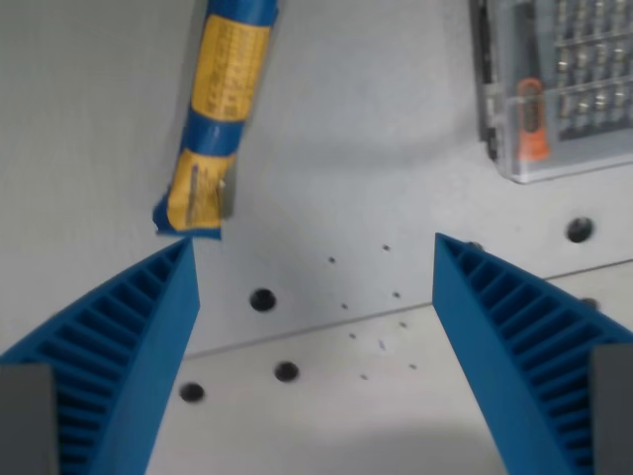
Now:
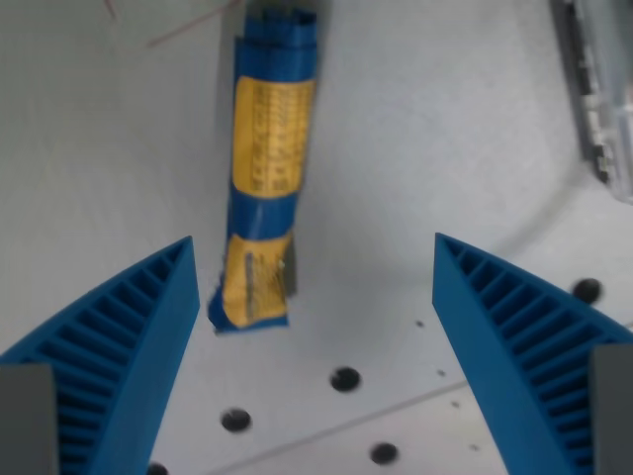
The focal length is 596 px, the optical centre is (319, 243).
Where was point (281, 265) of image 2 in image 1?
[221, 184]
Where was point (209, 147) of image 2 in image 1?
[175, 73]
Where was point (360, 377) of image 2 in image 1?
[276, 300]
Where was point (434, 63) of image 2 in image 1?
[372, 37]
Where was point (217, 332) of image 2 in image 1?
[158, 232]
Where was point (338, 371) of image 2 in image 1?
[258, 293]
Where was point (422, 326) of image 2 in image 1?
[334, 262]
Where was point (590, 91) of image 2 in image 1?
[491, 81]
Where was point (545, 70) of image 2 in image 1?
[459, 59]
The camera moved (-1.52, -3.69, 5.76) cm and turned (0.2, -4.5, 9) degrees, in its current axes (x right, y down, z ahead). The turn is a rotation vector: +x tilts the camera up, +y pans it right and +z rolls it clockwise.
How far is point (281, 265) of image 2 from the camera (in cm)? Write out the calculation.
In image 1: (221, 184)
Lens distortion: small
Corrected for the turn = (221, 184) rotated by (-0.2, 4.5, -9) degrees = (261, 199)
Disparity in y = 199 − 265 = -66 px
Pixels from centre = 199 − 243 = -44 px
Depth = (focal length × move down − pixels from centre × move ahead) / disparity = (596 × (-3.69) − (-44) × 5.76) / (-66) = (-2199.24 − (-253.44)) / (-66) = -1945.8 / (-66) = 29.5 cm
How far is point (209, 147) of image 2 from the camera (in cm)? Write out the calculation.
In image 1: (175, 73)
Lens distortion: small
Corrected for the turn = (175, 73) rotated by (-0.2, 4.5, -9) degrees = (200, 99)
Disparity in y = 99 − 147 = -48 px
Pixels from centre = 99 − 243 = -144 px
Depth = (focal length × move down − pixels from centre × move ahead) / disparity = (596 × (-3.69) − (-144) × 5.76) / (-48) = (-2199.24 − (-829.44)) / (-48) = -1369.8 / (-48) = 28.5 cm
